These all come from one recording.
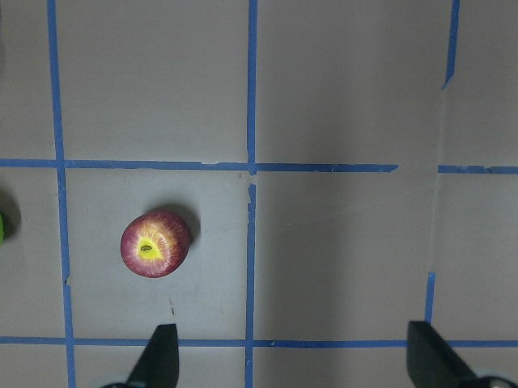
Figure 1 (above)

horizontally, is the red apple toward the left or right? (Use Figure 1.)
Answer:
left
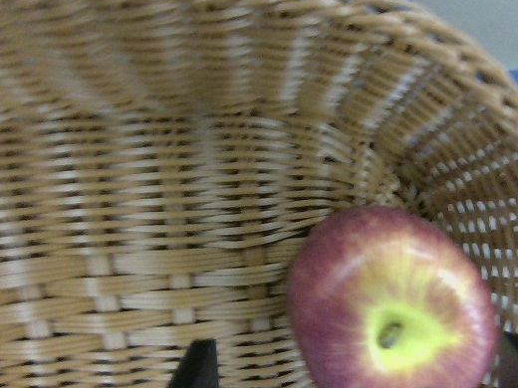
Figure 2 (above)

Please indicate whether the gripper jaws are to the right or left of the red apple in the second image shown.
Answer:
left
